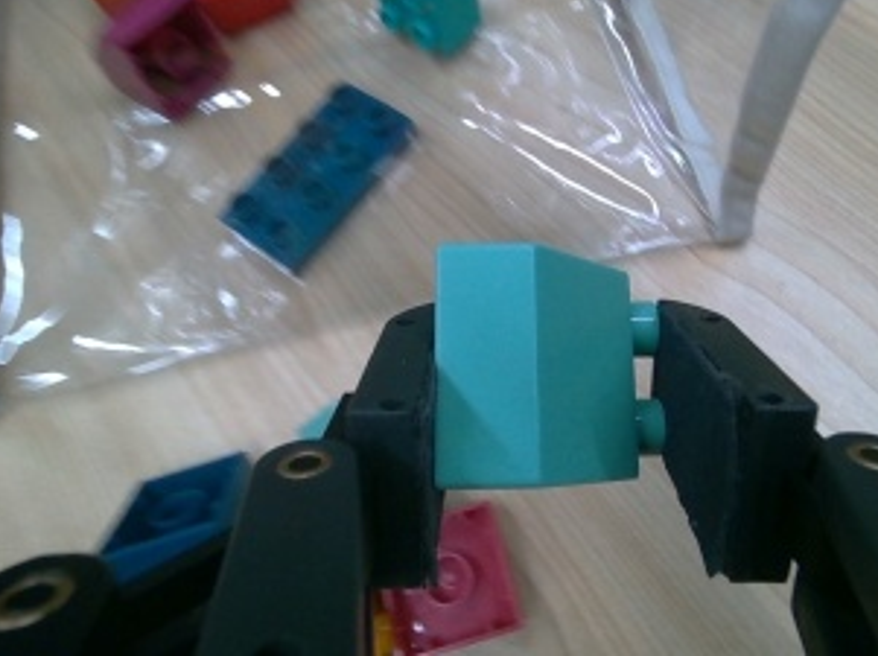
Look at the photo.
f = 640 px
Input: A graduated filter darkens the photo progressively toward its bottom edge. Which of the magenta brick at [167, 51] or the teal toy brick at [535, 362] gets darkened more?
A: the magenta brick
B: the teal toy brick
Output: B
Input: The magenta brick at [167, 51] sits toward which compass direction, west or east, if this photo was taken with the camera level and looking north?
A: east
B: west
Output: B
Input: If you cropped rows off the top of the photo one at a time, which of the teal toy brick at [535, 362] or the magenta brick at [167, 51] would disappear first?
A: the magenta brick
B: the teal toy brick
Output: A
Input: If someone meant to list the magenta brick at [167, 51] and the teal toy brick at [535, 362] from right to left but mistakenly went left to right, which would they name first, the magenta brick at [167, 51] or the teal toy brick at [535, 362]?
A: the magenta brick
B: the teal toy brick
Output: A
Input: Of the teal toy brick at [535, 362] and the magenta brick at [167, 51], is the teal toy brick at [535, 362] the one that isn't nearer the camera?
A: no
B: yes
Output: A
